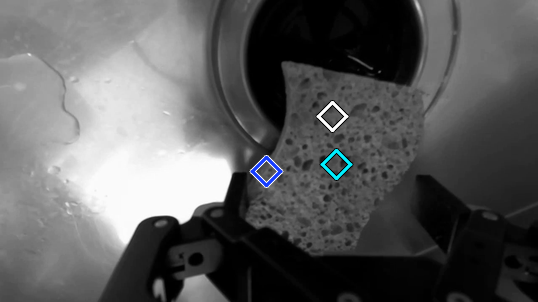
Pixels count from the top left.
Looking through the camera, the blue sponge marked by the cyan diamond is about 15.0 centimetres away.
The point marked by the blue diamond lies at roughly 15.0 centimetres from the camera.
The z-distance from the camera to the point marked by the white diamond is 14.6 centimetres.
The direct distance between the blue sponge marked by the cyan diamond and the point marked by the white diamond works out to 2.3 centimetres.
